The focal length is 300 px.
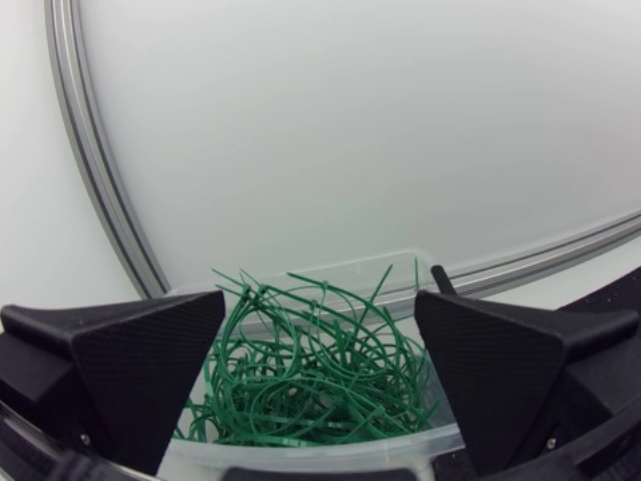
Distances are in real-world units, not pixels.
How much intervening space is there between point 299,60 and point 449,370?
1.139 ft

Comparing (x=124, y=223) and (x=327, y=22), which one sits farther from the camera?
(x=124, y=223)

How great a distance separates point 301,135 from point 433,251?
0.26 m

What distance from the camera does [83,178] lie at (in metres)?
0.33

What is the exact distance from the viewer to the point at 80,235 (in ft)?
1.04

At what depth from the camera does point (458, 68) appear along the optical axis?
1.015 ft

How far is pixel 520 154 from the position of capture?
362 millimetres

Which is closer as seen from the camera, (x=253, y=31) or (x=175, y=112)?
(x=253, y=31)

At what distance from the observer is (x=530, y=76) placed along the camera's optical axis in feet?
0.99

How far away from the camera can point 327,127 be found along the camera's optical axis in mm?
353

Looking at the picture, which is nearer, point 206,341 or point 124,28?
point 206,341

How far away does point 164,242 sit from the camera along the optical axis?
42.9 centimetres

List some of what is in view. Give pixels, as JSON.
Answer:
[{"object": "bin", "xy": [423, 421]}]

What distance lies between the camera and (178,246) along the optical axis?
0.43m

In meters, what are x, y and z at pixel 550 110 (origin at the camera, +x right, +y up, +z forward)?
(0.346, 0.186, 0.324)

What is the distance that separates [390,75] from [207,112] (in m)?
0.23

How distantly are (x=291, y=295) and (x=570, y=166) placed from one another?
0.48 m

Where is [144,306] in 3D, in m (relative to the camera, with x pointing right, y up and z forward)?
(-0.044, -0.017, 0.066)
